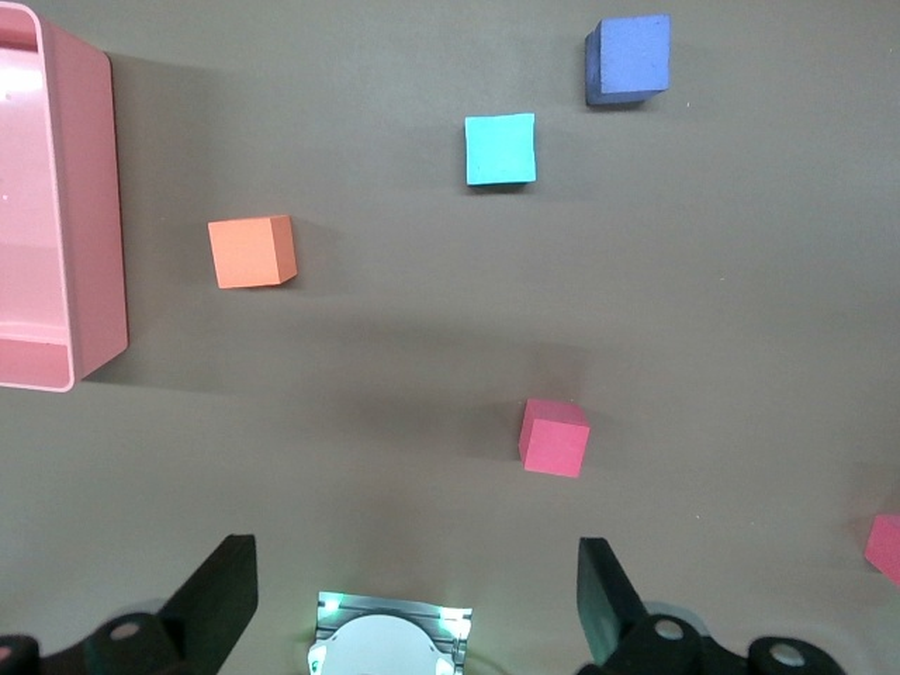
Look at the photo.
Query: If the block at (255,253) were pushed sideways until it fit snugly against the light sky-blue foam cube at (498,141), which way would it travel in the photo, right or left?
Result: Right
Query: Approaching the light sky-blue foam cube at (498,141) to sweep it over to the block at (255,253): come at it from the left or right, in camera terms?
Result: Right
